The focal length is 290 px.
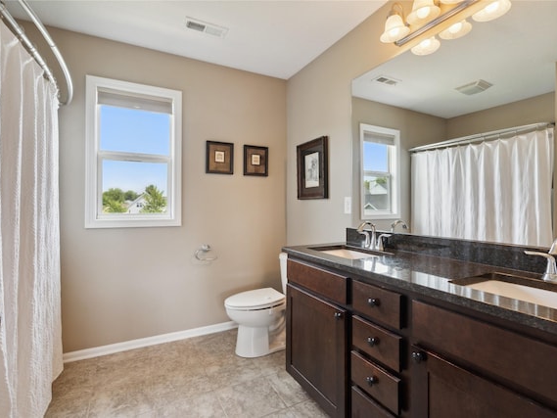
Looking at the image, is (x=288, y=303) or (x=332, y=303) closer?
(x=332, y=303)

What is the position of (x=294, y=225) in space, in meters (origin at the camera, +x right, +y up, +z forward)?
(0.16, -0.17, 2.87)

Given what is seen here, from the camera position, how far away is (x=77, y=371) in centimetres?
207

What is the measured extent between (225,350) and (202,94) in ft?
7.34

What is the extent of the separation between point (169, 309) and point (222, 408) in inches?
42.8

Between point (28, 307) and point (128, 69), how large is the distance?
1885 mm

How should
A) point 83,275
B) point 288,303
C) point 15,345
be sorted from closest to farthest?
point 15,345, point 288,303, point 83,275

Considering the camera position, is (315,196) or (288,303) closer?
(288,303)

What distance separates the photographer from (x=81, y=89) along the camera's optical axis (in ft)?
7.27

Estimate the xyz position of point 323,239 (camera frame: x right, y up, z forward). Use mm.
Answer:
(387, -260, 2439)

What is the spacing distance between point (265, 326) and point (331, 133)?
5.38ft

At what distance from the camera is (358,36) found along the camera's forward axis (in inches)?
80.9

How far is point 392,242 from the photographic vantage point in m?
1.85

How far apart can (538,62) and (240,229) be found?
2.34 m

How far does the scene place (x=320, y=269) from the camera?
1533 mm

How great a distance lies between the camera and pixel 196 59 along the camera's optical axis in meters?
2.59

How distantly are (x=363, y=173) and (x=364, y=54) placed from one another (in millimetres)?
838

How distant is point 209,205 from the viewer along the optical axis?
2.67 m

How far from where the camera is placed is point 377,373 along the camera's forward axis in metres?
1.17

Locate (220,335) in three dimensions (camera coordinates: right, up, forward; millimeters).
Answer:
(-527, -1157, 2634)

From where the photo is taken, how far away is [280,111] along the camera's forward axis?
2.98m

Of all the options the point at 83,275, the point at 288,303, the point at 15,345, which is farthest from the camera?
the point at 83,275

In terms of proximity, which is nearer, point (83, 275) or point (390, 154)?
point (390, 154)
